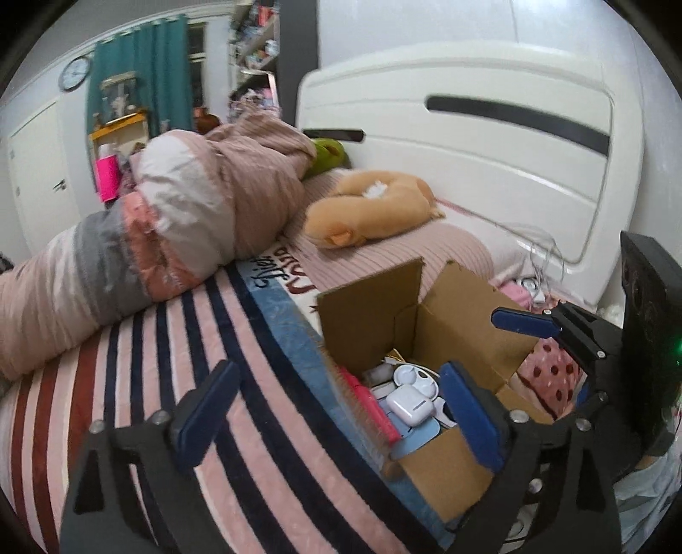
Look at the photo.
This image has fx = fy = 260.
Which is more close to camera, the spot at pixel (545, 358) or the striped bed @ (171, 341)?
The spot at pixel (545, 358)

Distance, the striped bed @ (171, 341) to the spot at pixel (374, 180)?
60.9 cm

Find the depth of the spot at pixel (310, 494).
22.8 cm

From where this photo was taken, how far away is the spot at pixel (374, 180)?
64.0 cm

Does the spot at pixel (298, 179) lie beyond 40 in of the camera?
No

